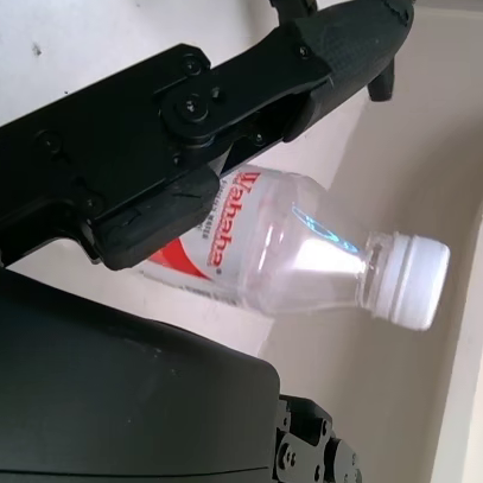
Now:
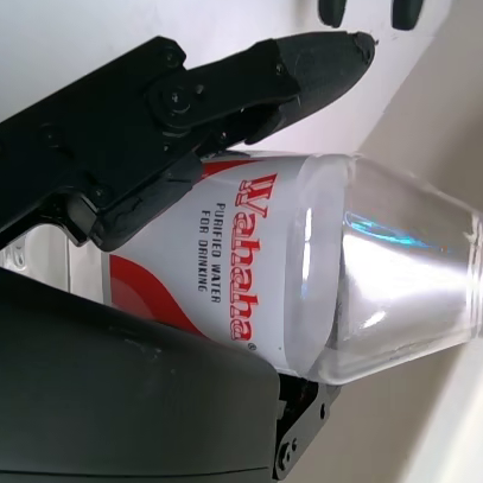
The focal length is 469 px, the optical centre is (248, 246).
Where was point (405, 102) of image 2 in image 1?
[369, 165]
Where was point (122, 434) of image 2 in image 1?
on the gripper
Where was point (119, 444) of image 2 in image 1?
on the gripper
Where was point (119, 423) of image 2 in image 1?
on the gripper
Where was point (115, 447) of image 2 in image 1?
on the gripper
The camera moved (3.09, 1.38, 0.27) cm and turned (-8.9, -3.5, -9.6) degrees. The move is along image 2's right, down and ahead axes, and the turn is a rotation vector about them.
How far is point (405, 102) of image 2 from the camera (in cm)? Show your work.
Match in image 1: (369, 165)
Lens distortion: small
Without the rotation = (369, 165) rotated by (8.9, 3.5, 9.6) degrees = (424, 111)
Parallax in x = 424 - 405 = 19 px
Pixels from centre = 424 - 248 = 176 px
Depth = (focal length * move right - pixels from centre * move ahead) / parallax = (469 * 3.09 - 176 * 0.27) / 19 = (1449.21 - 47.52) / 19 = 1401.69 / 19 = 73.8 cm
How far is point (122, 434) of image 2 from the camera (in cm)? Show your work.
Match in image 1: it moves with the camera, so can't triangulate
Depth by eye: about 6.3 cm
